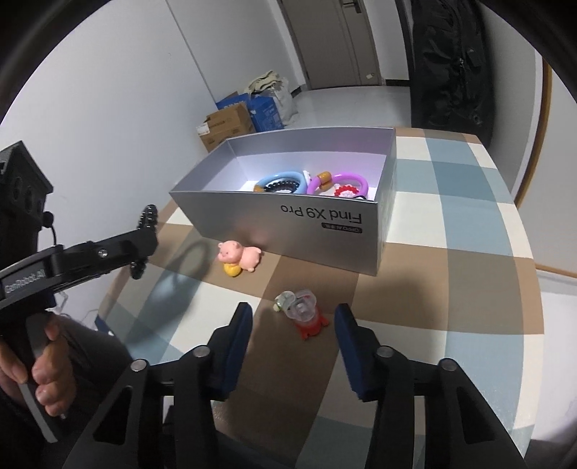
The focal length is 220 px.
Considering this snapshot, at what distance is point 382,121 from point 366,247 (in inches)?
56.84

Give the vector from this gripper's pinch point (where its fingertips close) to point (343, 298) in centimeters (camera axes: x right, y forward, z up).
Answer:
(3.0, 1.1, 0.5)

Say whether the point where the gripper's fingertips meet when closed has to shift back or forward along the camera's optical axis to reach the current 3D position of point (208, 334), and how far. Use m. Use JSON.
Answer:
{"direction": "forward", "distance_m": 0.020}

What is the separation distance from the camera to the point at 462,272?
122mm

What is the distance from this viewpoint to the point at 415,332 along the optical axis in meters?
0.111

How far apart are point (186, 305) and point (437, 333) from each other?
190mm

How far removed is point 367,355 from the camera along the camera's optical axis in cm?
7.2

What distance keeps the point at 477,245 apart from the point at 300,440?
178 mm

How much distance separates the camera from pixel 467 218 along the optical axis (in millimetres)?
145

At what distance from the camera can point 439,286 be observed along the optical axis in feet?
0.402

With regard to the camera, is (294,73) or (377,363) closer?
(377,363)

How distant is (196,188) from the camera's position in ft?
0.675

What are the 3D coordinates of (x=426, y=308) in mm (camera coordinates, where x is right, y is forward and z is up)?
(82, 118, -36)

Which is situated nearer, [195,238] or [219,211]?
[219,211]

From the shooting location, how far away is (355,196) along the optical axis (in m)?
0.165

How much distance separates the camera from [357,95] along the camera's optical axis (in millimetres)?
1625

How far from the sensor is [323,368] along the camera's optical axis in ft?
0.380

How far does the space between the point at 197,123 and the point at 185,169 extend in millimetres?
285

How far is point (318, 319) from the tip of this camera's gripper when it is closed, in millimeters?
15

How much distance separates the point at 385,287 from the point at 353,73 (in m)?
2.551

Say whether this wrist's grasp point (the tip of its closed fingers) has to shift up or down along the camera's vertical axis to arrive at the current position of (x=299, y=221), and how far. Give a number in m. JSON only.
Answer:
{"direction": "up", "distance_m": 0.054}

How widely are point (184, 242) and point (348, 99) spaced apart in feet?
6.500

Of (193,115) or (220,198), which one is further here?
(193,115)

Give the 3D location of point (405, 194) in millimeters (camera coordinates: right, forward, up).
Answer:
(100, 181, 51)

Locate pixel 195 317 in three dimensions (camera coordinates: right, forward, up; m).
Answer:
(-0.080, 0.162, -0.054)

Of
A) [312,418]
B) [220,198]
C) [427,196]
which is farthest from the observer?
[427,196]

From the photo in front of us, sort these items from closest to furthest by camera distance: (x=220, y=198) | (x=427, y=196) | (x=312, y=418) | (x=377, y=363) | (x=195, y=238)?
1. (x=377, y=363)
2. (x=312, y=418)
3. (x=220, y=198)
4. (x=427, y=196)
5. (x=195, y=238)
